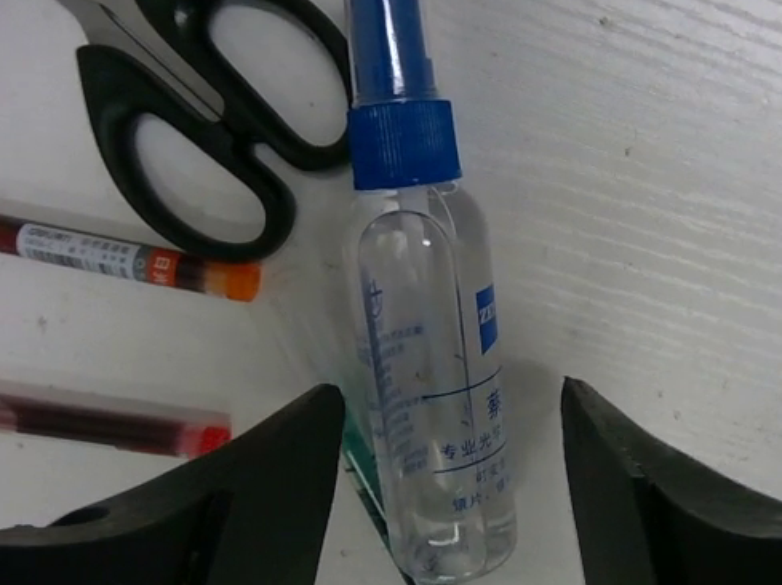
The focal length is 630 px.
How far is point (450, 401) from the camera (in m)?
0.13
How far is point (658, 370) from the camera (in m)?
0.16
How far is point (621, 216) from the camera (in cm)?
14.9
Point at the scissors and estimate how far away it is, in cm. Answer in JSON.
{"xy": [152, 59], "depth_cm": 14.3}
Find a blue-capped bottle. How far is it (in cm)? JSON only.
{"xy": [418, 259], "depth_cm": 12.8}
